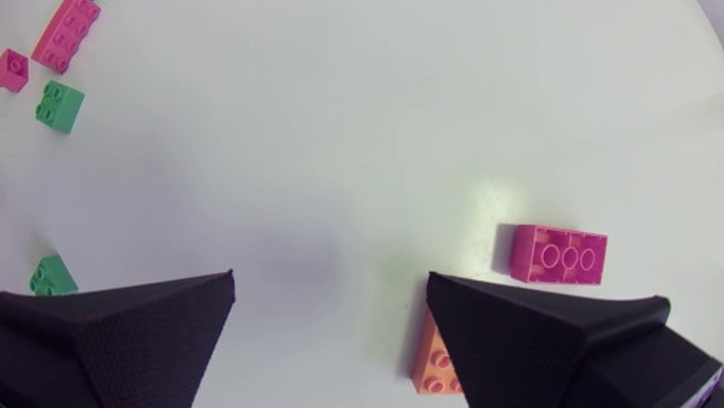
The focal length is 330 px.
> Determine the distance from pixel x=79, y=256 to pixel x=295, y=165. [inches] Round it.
7 in
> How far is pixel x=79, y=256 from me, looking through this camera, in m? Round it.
0.16 m
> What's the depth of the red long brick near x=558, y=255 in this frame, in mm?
158 mm
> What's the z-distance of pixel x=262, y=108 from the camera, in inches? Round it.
7 in
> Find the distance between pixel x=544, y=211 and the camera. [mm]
180 mm
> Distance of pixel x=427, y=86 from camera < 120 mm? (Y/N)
N
